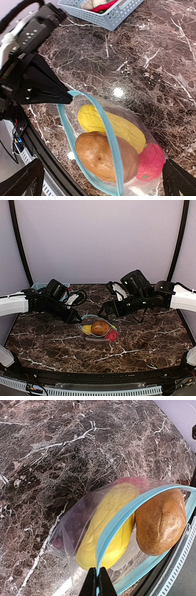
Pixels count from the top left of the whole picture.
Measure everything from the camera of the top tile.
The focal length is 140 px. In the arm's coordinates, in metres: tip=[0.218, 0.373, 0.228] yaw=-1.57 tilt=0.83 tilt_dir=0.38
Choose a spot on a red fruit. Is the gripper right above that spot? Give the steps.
Red fruit: pixel (152, 162)
Where the gripper would land: (119, 161)
Error right in the picture ≈ 0.030 m
Error up in the picture ≈ -0.017 m
Picture right, in the arm's axes = (cos(yaw), sin(yaw)) = (cos(-1.57), sin(-1.57)) = (0.001, -1.000)
Picture up, in the arm's axes = (-sin(yaw), cos(yaw)) = (1.000, 0.001)
Move = error right × picture right + error up × picture up = 0.030 × (0.001, -1.000) + (-0.017) × (1.000, 0.001) = (-0.017, -0.030) m
New position = tip + move = (0.218, 0.373) + (-0.017, -0.030) = (0.201, 0.343) m
Length of the move = √((-0.017)² + (-0.030)²) = 0.034 m
Lined up (within 0.02 m)? 0.034 ≥ 0.02, so no
